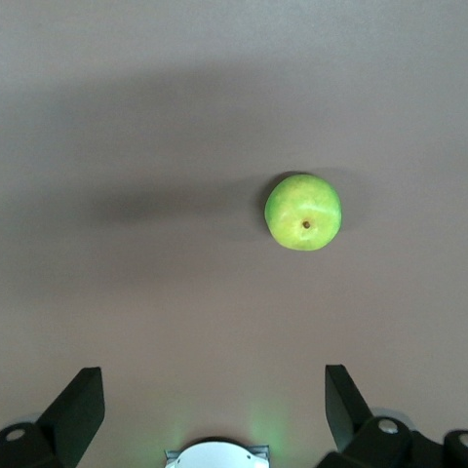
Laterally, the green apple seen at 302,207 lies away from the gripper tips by 3.0 in right.
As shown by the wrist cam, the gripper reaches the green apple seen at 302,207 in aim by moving up.
